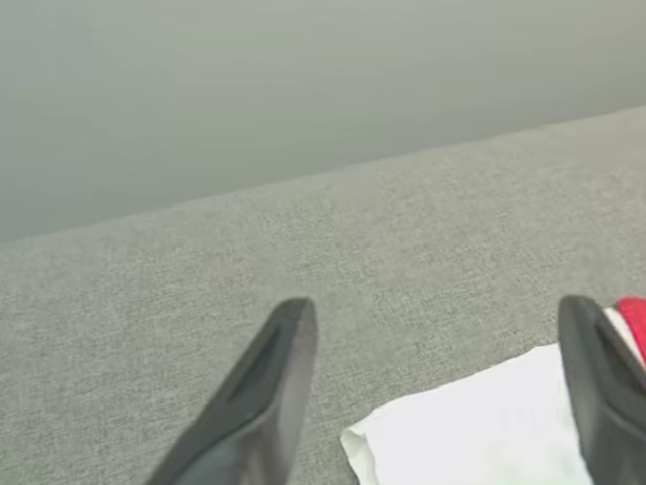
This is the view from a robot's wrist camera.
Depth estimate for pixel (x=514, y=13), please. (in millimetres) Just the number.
546
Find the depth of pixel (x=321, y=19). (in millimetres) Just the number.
524
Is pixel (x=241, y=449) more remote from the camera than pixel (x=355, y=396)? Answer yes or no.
no
